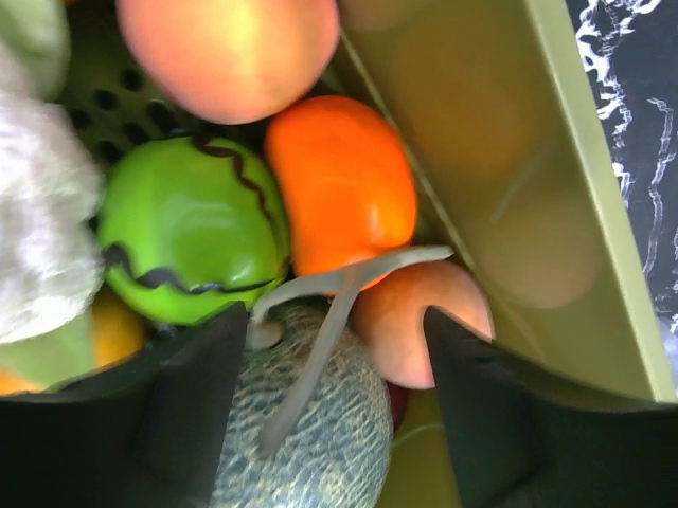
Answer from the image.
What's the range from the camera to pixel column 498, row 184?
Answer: 13.3 centimeters
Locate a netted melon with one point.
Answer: column 319, row 424
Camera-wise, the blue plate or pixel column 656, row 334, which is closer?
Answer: not in frame
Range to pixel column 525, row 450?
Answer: 6.5 centimeters
